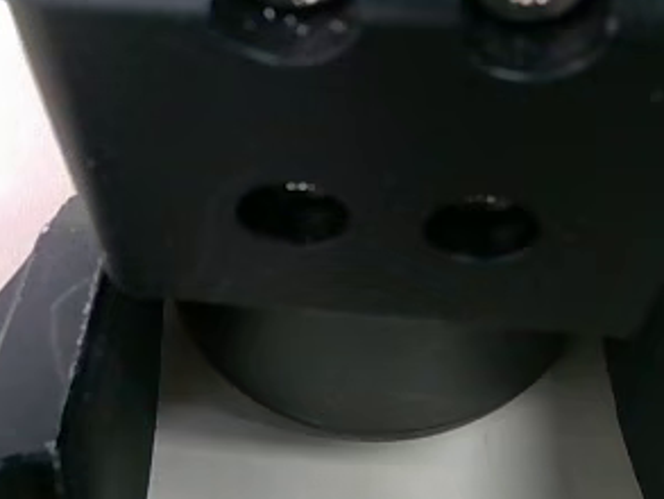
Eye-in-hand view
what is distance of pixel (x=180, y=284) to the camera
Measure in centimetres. 6.2
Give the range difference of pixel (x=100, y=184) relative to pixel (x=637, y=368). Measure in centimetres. -2.3
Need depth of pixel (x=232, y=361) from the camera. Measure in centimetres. 8.7
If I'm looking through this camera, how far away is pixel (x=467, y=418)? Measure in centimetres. 9.0
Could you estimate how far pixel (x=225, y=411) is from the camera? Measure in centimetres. 9.2
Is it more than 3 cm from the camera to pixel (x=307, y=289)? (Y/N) Y
